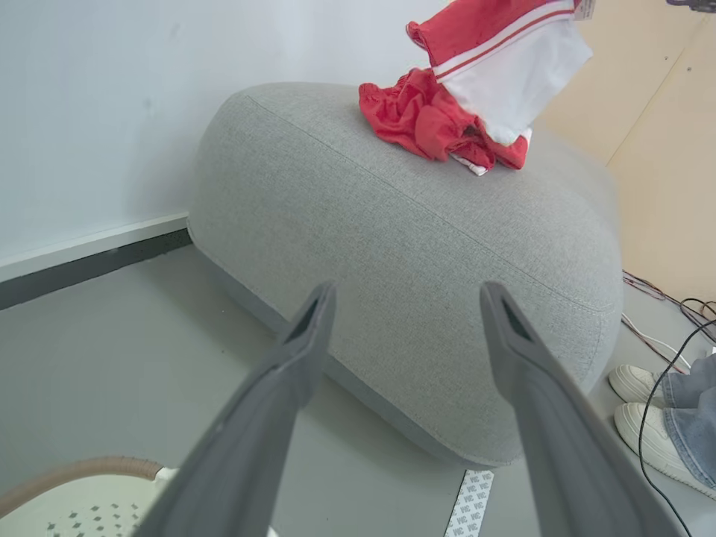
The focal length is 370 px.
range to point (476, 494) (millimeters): 467
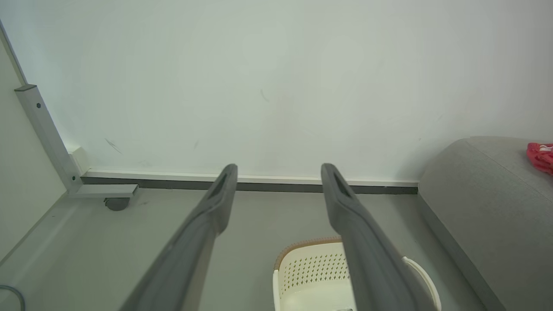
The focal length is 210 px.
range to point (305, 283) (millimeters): 498
